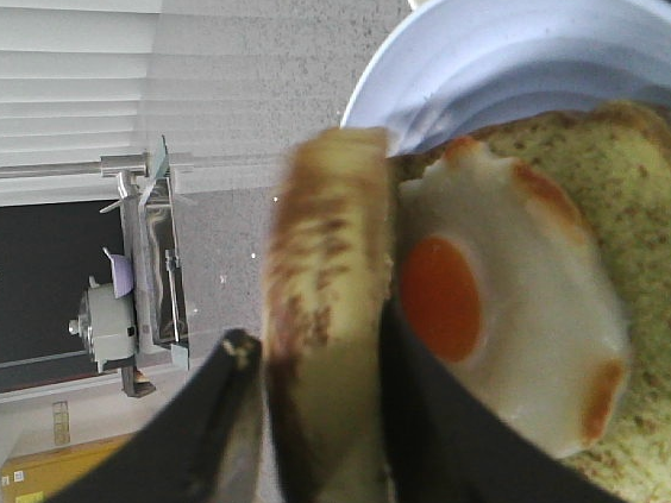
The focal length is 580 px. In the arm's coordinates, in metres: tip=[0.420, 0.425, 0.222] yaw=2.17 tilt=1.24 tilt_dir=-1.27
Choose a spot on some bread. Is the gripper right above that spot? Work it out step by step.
Bread: pixel (327, 285)
Spot straight below the gripper: (560, 337)
Offset right in the picture ≈ 0.009 m, after correcting for the viewing angle (in raw pixels, the point is left of the landing spot)
Offset up in the picture ≈ 0.019 m
Picture right, in the arm's axes = (cos(yaw), sin(yaw)) = (cos(2.17), sin(2.17)) = (-0.564, 0.826)
Picture up, in the arm's axes = (-sin(yaw), cos(yaw)) = (-0.826, -0.564)
Move = offset right × picture right + offset up × picture up = 0.009 × (-0.564, 0.826) + 0.019 × (-0.826, -0.564) = (-0.021, -0.003) m
Goal = tip + move = (0.420, 0.425) + (-0.021, -0.003) = (0.399, 0.422) m
Length of the move = √((-0.021)² + (-0.003)²) = 0.021 m
Lined up (within 0.02 m)? 0.021 ≥ 0.02, so no
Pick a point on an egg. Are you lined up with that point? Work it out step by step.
Egg: pixel (497, 295)
Spot straight below the gripper: (560, 337)
Offset right in the picture ≈ -0.020 m
Offset up in the picture ≈ 0.005 m
Picture right, in the arm's axes = (cos(yaw), sin(yaw)) = (cos(2.17), sin(2.17)) = (-0.564, 0.826)
Picture up, in the arm's axes = (-sin(yaw), cos(yaw)) = (-0.826, -0.564)
Move = offset right × picture right + offset up × picture up = -0.020 × (-0.564, 0.826) + 0.005 × (-0.826, -0.564) = (0.007, -0.019) m
Goal = tip + move = (0.420, 0.425) + (0.007, -0.019) = (0.427, 0.406) m
Length of the move = √(0.007² + (-0.019)²) = 0.02025 m
Lined up (within 0.02 m)? 0.02025 ≥ 0.02, so no
